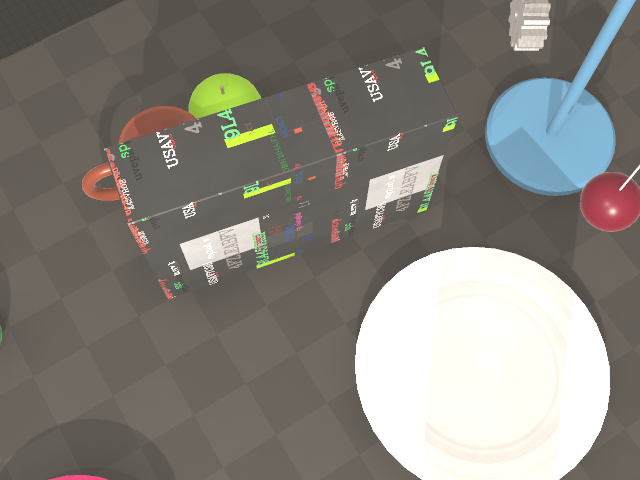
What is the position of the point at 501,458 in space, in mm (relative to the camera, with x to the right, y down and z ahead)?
(134, 161, 616)

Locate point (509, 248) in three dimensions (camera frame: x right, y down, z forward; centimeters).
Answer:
(15.5, 0.7, 68.6)

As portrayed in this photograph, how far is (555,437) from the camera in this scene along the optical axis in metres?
0.620

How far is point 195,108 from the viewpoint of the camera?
0.674 m

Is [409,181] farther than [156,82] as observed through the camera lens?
No

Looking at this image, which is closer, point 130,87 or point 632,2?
point 632,2

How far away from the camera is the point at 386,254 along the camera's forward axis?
0.682 m

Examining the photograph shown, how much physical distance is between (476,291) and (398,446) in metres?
0.139

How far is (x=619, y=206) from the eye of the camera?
1.824ft

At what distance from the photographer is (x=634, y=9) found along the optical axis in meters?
0.771

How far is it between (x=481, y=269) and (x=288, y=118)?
217 mm

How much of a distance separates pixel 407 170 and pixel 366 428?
197mm

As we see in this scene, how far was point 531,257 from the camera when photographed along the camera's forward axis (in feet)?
2.241

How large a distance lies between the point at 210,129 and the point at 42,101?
0.258 metres

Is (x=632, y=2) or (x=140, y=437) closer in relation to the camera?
(x=632, y=2)

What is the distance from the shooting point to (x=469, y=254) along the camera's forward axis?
26.23 inches

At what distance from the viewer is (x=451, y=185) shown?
705 millimetres

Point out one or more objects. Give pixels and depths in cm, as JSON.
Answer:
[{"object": "box", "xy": [285, 171], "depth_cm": 53.2}, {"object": "ball", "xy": [610, 202], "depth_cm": 55.7}]
